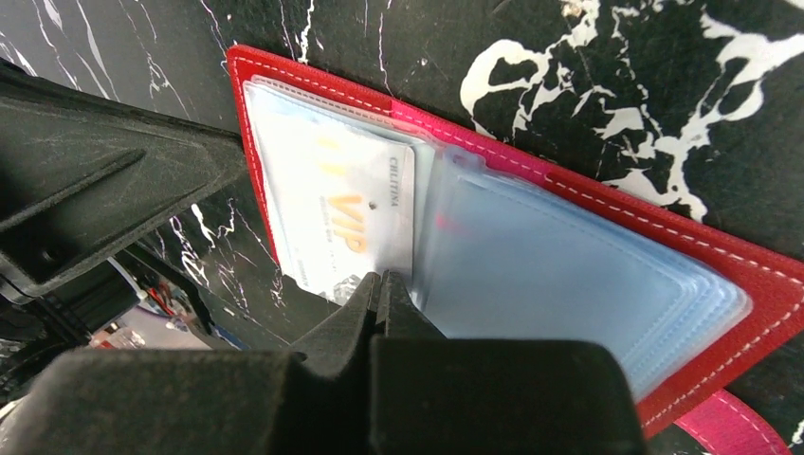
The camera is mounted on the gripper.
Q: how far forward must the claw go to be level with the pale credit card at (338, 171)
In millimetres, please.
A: 18 mm.
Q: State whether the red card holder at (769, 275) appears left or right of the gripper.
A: Right.
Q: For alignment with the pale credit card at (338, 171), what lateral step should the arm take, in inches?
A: 0.5 in left.
